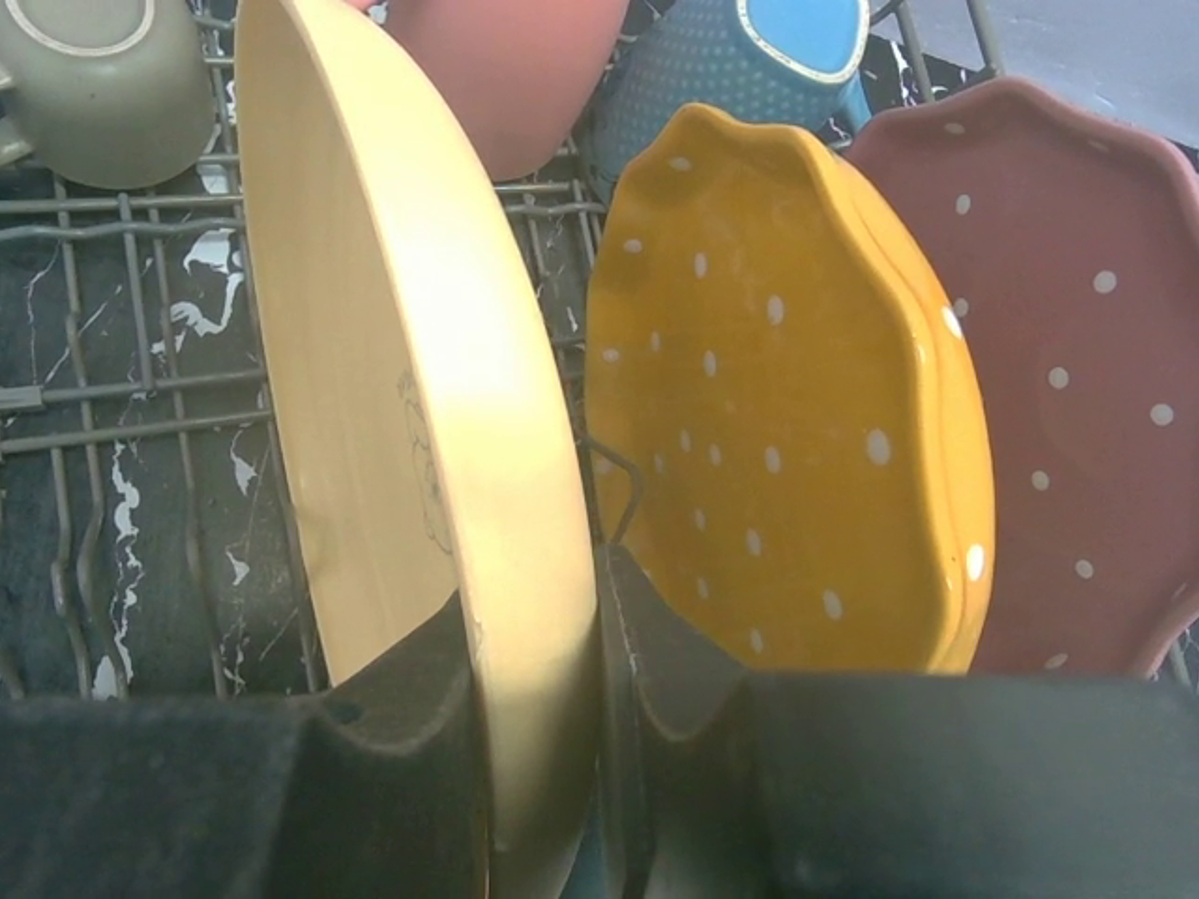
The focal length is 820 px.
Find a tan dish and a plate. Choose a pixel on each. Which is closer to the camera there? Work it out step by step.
Tan dish: at (486, 523), depth ≈ 9.2 cm
Plate: at (1053, 205), depth ≈ 23.0 cm
Comparison: 9.2 < 23.0
Answer: tan dish
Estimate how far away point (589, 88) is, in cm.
29.5
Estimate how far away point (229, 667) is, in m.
0.276
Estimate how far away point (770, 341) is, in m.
0.208
